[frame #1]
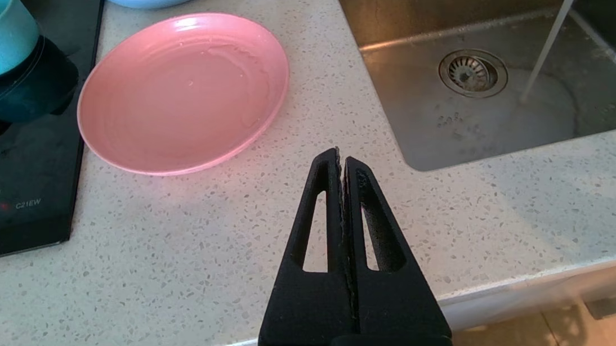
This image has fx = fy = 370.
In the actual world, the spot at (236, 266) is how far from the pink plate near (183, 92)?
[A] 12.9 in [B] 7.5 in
B
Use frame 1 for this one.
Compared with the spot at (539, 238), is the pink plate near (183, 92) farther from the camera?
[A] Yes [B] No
A
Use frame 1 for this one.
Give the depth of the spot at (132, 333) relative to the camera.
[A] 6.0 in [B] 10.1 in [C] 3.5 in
B
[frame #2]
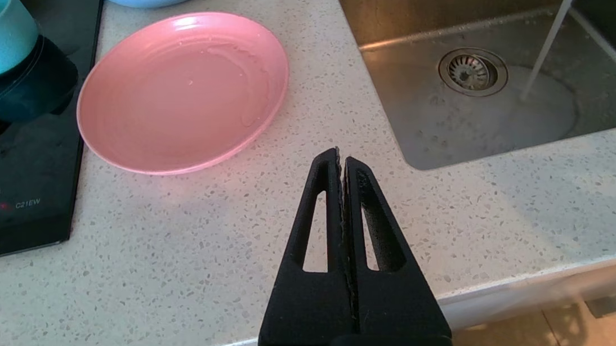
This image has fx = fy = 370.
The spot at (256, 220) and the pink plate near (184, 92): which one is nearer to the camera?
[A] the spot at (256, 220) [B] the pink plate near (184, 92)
A
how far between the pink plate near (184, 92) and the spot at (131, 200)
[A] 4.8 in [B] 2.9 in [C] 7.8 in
A
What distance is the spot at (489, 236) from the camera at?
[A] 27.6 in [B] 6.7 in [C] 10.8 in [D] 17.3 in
C
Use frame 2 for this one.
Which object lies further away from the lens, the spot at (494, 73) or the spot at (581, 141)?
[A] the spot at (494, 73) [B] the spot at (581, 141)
A
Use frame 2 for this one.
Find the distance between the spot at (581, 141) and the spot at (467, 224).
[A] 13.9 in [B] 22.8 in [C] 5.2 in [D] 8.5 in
C
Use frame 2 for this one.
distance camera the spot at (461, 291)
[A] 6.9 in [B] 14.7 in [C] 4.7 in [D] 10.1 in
D
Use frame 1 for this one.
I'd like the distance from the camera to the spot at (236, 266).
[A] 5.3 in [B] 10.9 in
B
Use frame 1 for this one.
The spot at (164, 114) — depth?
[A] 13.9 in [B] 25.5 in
A
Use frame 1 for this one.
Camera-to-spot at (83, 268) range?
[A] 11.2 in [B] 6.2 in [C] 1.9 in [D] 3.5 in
A
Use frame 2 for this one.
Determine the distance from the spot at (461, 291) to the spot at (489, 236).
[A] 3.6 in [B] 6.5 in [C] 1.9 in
C
